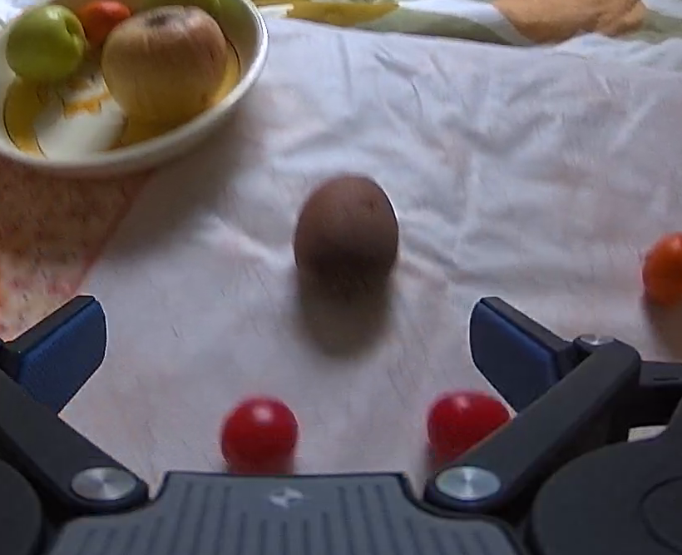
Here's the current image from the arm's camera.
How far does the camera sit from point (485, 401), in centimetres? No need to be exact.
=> 25 cm
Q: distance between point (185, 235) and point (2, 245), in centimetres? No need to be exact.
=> 11 cm
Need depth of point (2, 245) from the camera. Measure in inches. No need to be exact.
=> 12 in
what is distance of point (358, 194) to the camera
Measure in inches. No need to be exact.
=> 12 in
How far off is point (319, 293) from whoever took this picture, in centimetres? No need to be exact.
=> 31 cm
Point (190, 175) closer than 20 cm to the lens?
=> no
